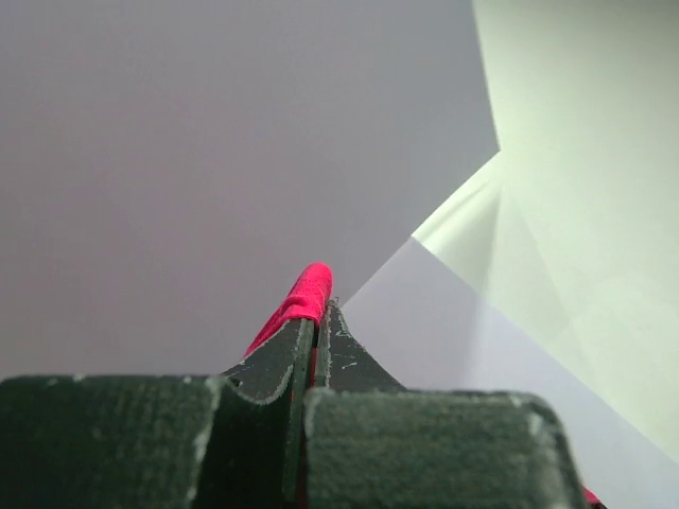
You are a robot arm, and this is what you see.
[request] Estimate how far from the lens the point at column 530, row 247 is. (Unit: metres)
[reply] about 1.097 metres
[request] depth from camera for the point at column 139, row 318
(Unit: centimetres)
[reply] about 75.7 centimetres
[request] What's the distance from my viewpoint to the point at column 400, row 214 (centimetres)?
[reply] about 103.2 centimetres
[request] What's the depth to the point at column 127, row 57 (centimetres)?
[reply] about 50.9 centimetres
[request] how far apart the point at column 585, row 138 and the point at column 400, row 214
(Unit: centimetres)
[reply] about 64.2 centimetres
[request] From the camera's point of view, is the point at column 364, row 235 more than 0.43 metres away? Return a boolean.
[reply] true
